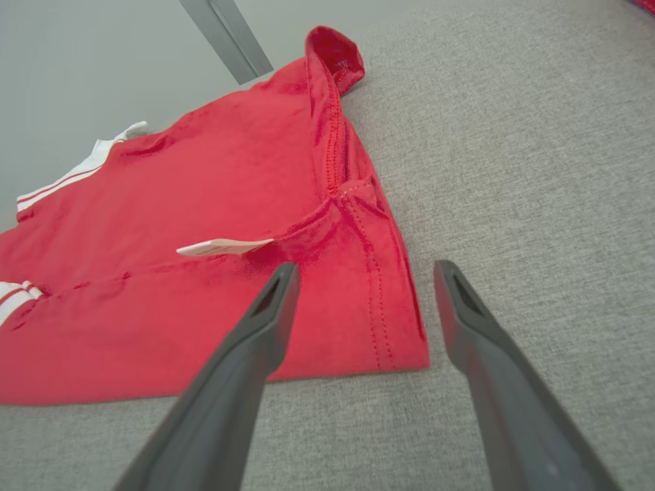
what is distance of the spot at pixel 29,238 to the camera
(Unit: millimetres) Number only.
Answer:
333
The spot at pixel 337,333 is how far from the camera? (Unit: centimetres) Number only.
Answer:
14.6
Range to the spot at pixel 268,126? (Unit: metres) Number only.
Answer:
0.246
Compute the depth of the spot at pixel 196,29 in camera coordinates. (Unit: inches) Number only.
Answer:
23.3
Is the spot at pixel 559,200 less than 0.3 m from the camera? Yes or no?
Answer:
Yes.
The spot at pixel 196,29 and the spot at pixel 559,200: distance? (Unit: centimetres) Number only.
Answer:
66.2
